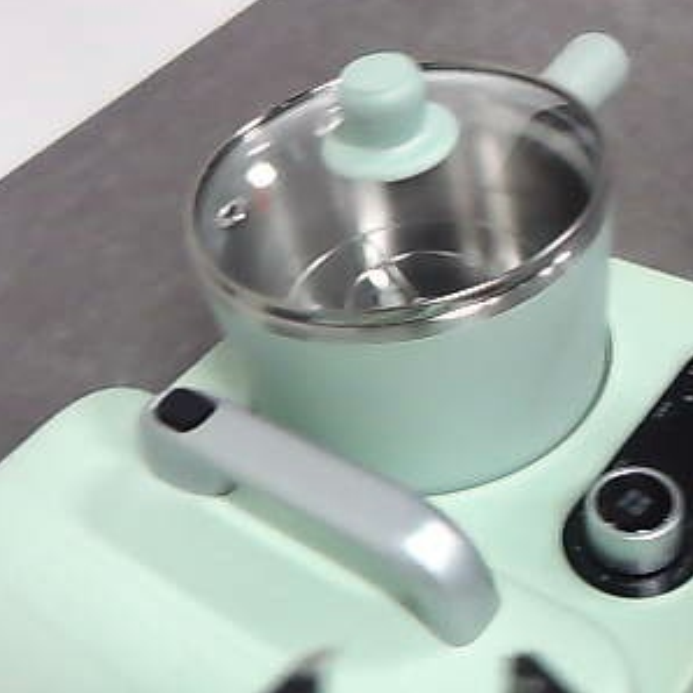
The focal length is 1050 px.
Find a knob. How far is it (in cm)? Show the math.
Position in the image: (375, 112)
Edge pixels: (380, 179), (409, 59)
Span in the image = sqrt((409 - 380)^2 + (179 - 59)^2) = 123 px
Physical span ≈ 4.2 cm
Distance from the camera = focal length * physical span / span in the image = 1050 * 4.2 / 123 = 35.9 cm
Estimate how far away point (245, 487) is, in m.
0.37
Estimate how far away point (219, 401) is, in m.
0.36
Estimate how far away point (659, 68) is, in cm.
68.5
